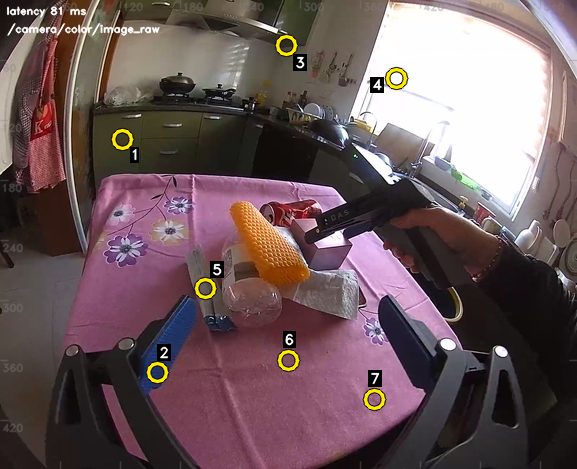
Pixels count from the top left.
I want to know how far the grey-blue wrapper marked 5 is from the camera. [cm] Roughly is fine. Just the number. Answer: 24
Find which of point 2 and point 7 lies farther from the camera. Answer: point 7
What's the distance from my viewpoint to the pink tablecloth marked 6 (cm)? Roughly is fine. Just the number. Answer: 21
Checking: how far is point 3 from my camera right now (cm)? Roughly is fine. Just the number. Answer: 164
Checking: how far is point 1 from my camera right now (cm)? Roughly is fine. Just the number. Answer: 112
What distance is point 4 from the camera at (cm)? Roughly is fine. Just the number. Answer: 119
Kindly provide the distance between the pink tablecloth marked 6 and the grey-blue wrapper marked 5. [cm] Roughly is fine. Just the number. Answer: 12
